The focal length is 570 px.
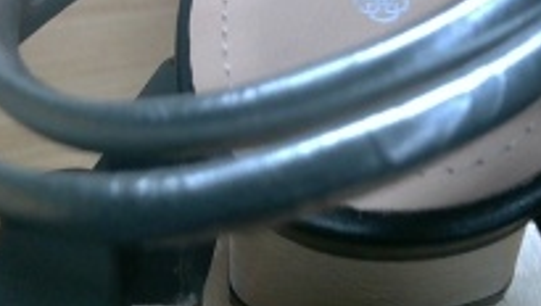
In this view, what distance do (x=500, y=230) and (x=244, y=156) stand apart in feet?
0.096

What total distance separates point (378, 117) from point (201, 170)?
0.061 feet

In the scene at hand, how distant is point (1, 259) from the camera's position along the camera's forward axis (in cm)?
6.5

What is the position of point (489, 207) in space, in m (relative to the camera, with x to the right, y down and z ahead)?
(0.024, 0.006, 0.061)

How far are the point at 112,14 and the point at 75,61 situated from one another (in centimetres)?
1.7

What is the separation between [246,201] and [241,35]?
0.084ft

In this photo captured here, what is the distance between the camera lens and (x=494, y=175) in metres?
0.063

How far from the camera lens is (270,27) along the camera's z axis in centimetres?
7.3

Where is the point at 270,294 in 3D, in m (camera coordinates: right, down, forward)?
(0.000, 0.020, 0.086)

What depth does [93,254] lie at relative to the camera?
6.5 cm

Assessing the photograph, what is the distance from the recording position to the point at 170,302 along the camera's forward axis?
80 millimetres

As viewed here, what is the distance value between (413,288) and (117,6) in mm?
112

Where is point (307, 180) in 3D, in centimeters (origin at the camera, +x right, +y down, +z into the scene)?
(0.4, 0.3, 5.7)

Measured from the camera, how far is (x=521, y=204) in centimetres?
6.2

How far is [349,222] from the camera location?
6.1cm

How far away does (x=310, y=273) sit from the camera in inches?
3.12

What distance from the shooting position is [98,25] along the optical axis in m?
0.152
